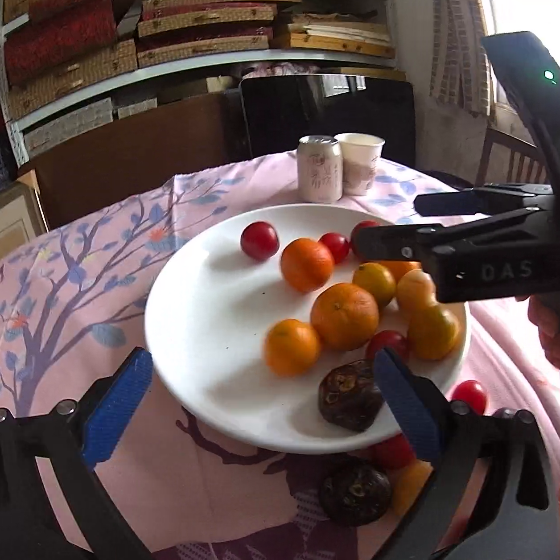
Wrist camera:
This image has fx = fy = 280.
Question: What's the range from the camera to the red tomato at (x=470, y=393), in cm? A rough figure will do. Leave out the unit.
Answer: 13

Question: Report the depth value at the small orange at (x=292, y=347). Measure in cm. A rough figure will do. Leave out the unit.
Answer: 16

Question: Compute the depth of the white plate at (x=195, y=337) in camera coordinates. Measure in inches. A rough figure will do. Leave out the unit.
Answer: 8

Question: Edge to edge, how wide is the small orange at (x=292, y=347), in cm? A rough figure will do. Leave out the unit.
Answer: 4

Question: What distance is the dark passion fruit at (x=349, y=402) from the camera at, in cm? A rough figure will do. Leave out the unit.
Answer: 13

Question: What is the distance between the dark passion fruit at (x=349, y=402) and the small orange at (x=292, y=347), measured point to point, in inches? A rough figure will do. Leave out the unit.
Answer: 2

